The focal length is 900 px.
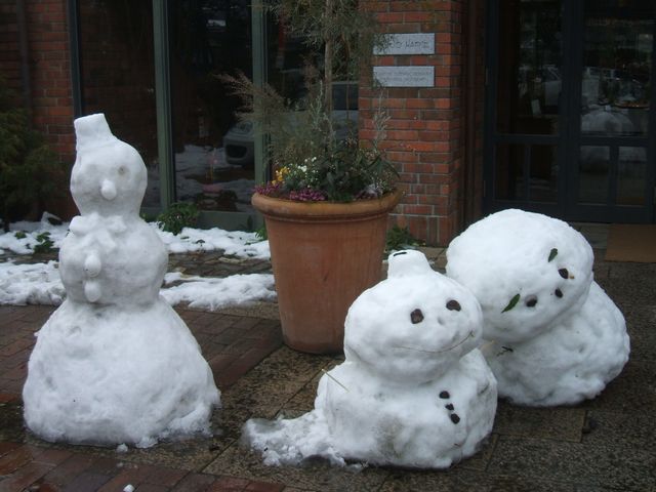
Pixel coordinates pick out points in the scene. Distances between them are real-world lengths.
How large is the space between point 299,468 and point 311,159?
6.58 ft

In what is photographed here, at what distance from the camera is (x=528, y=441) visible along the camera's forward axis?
3.94m

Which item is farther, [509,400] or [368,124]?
[368,124]

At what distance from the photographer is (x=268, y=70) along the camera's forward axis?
27.3 feet

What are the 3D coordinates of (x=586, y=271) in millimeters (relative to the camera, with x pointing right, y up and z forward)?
(1172, -114, 4070)

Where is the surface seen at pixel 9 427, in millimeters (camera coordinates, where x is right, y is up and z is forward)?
(-1480, -846, 4180)

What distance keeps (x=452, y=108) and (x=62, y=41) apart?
3.96 meters

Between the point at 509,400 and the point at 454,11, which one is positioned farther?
the point at 454,11

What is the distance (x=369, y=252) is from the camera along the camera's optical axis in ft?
16.7

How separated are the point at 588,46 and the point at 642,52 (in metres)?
0.48

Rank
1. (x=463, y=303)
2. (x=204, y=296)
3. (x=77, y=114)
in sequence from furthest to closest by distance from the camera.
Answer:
1. (x=77, y=114)
2. (x=204, y=296)
3. (x=463, y=303)

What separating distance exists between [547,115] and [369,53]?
3.63 metres

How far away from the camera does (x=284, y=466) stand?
3.72 metres

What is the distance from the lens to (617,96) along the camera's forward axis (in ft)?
27.3

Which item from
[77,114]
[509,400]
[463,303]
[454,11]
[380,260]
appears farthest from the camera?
[77,114]

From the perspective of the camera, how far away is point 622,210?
842 centimetres

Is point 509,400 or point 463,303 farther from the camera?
point 509,400

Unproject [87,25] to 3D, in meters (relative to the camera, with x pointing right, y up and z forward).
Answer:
(-2.37, 2.18, 8.86)

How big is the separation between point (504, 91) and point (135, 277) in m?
5.56

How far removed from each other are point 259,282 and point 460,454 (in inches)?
122

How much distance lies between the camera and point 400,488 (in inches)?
140

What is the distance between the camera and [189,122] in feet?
28.9

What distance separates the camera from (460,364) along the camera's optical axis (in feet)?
12.6
